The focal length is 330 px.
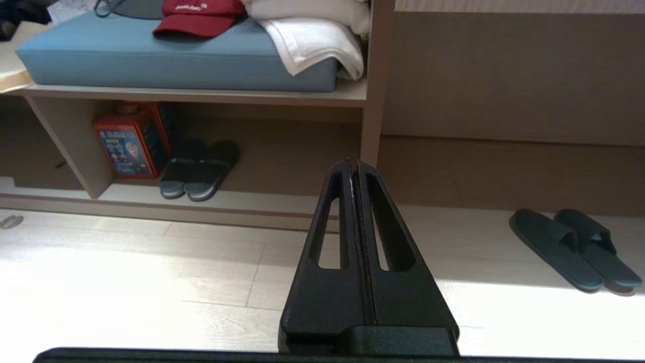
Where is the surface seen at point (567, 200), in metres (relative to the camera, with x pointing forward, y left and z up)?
(1.041, -0.783, -0.054)

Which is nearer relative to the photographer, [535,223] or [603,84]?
[535,223]

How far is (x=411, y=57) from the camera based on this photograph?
3.700 feet

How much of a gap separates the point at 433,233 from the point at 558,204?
0.435m

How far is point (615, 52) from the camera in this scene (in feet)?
3.416

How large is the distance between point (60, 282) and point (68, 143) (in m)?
0.368

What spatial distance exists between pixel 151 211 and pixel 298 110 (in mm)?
620

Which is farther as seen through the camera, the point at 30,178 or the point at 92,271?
the point at 30,178

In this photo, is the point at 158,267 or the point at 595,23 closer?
the point at 158,267

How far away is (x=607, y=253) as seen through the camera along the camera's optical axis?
2.823ft

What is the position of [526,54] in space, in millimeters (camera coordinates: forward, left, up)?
(1077, -673, 429)

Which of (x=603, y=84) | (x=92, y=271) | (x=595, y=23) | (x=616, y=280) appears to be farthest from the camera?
(x=603, y=84)

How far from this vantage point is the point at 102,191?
100.3 centimetres

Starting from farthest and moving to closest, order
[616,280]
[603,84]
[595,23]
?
[603,84] → [595,23] → [616,280]

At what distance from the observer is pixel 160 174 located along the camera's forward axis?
1.052 metres

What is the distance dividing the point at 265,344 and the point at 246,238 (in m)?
0.319

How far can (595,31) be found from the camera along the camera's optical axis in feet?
3.320

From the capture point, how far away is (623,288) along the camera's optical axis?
79.3 cm

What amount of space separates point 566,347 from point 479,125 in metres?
0.801

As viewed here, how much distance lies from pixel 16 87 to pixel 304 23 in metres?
0.679

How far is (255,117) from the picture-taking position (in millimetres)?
1300

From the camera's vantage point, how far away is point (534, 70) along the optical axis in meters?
1.105

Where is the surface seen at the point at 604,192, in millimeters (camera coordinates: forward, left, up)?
(1063, -922, -27)
